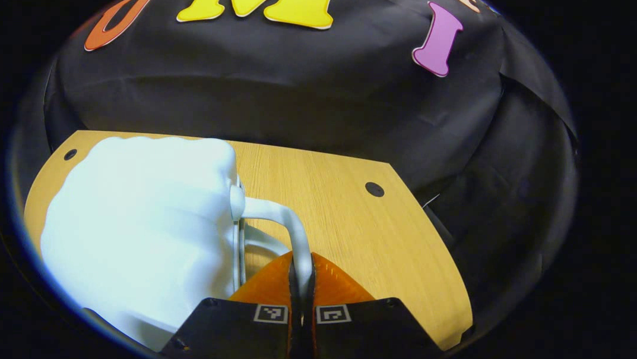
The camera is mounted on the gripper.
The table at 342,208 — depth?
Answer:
The camera depth at the table at 342,208 is 0.359 meters.
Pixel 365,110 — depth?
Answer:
The camera depth at pixel 365,110 is 0.429 meters.
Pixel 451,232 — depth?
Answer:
The camera depth at pixel 451,232 is 0.631 meters.
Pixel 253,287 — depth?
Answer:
The camera depth at pixel 253,287 is 0.086 meters.
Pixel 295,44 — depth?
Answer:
The camera depth at pixel 295,44 is 0.284 meters.
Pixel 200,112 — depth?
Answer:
The camera depth at pixel 200,112 is 0.342 meters.
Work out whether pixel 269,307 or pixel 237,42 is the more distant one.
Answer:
Of the pair pixel 269,307 and pixel 237,42, the one farther out is pixel 237,42.
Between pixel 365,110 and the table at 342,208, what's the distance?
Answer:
Measured point to point, pixel 365,110 and the table at 342,208 are 0.276 meters apart.
